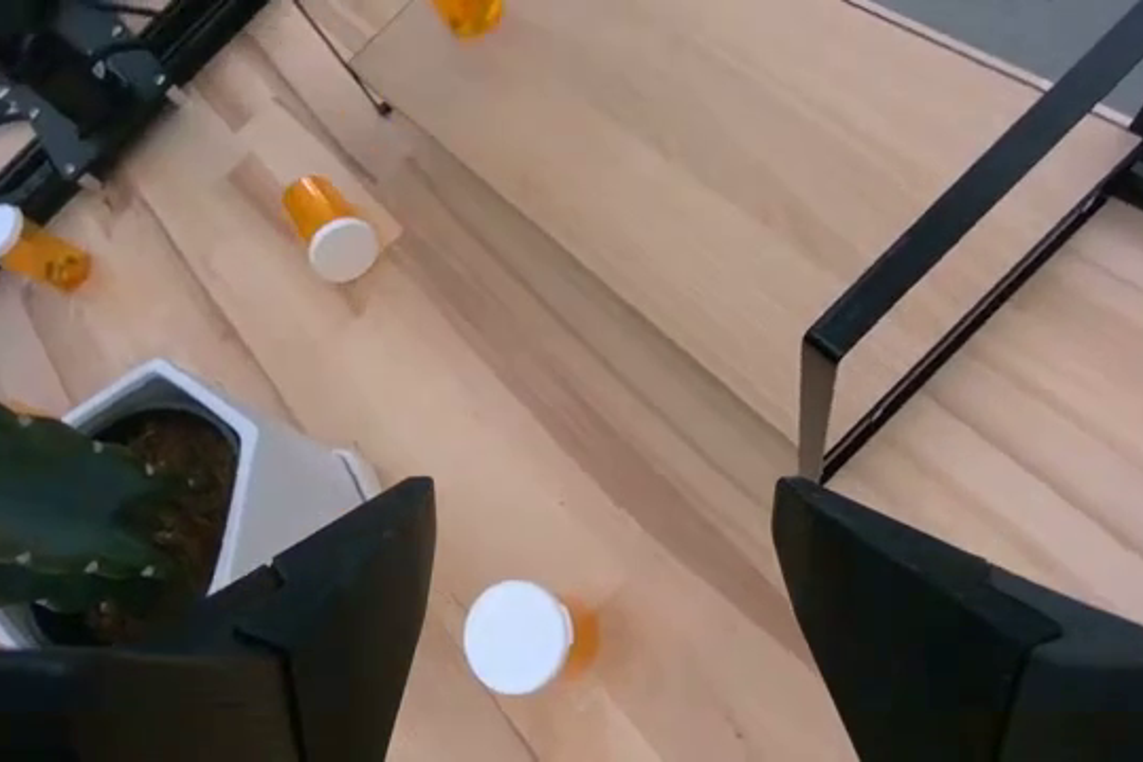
Query: Does the upright bottle fit in 1 in of space side to side?
Result: no
Query: What depth does the camera see the upright bottle at in inches? A rough figure will do.
Result: 11 in
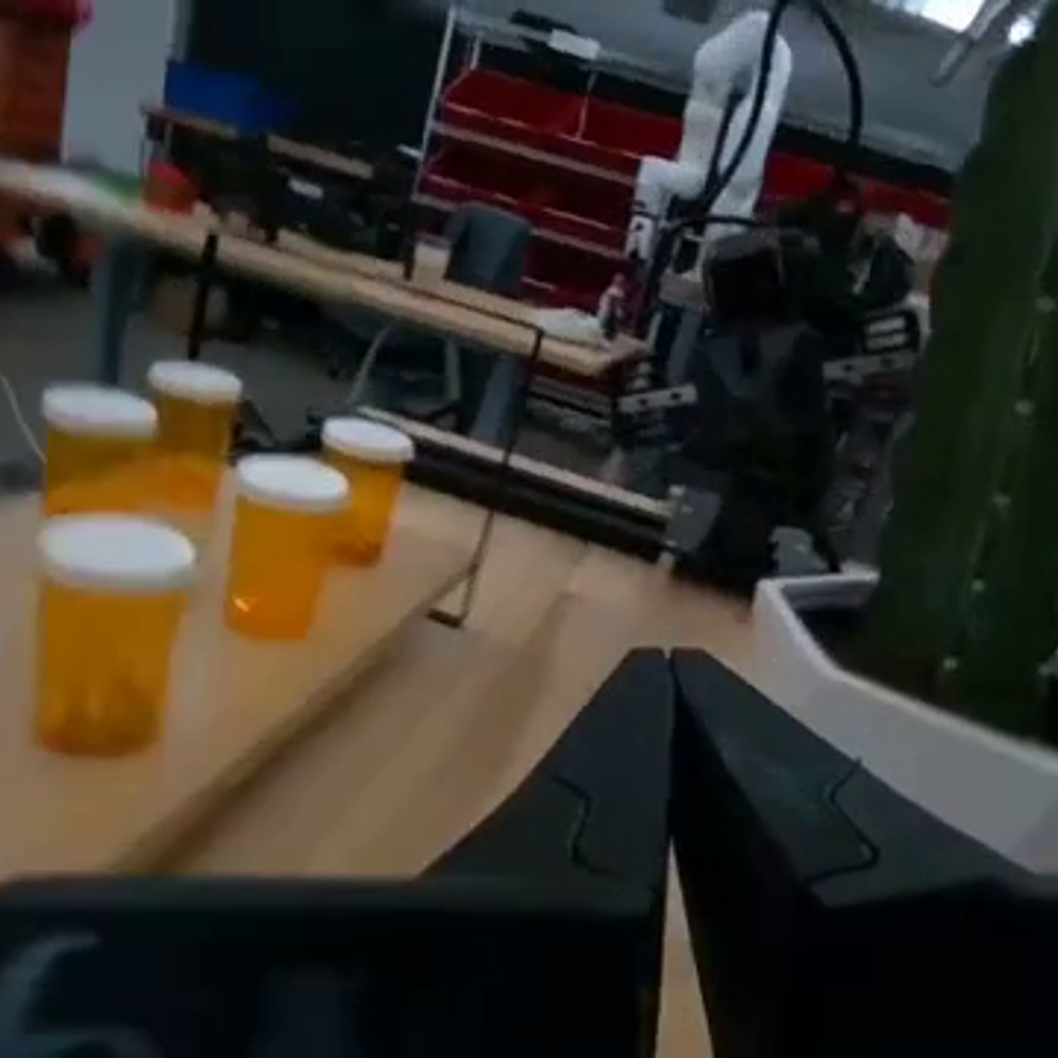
Query: What depth does the camera see the bottles at in inches? A rough figure will do.
Result: 11 in
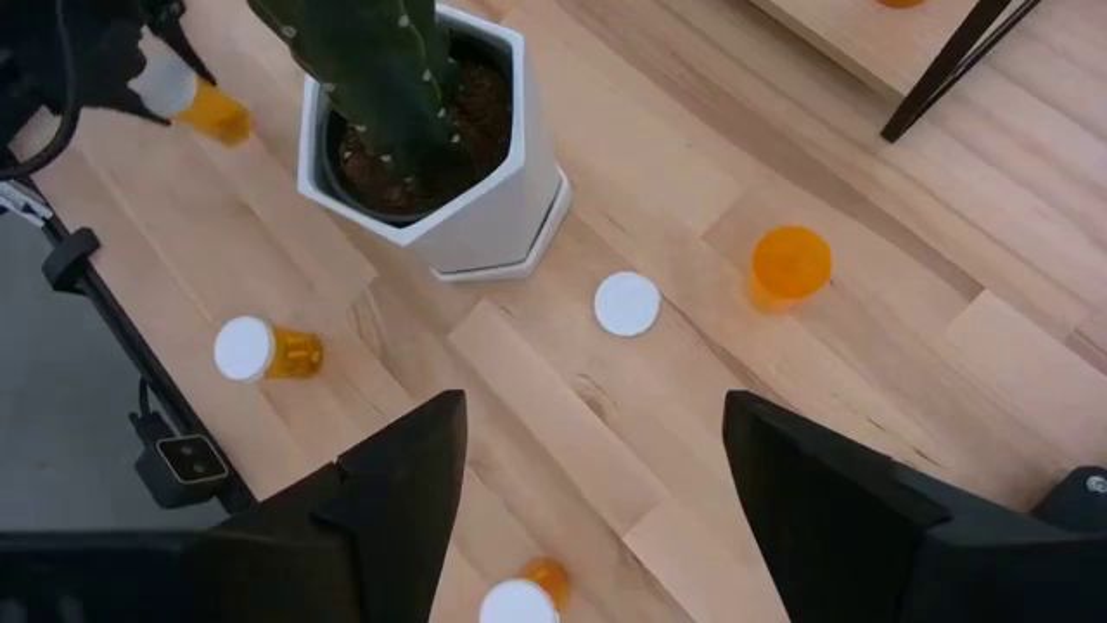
Query: What depth does the camera see the loose white cap at in inches? A rough figure will do.
Result: 15 in
